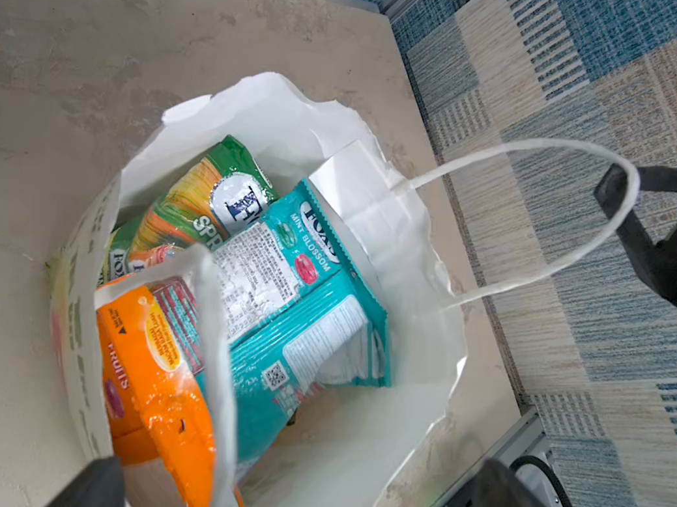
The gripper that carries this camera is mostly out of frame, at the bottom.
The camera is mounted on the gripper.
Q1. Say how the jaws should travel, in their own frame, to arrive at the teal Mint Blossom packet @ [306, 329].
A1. right: 0.3 centimetres, down: 9.2 centimetres, forward: 16.7 centimetres

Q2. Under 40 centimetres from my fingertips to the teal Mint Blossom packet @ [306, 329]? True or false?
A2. true

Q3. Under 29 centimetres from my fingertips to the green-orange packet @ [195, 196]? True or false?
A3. true

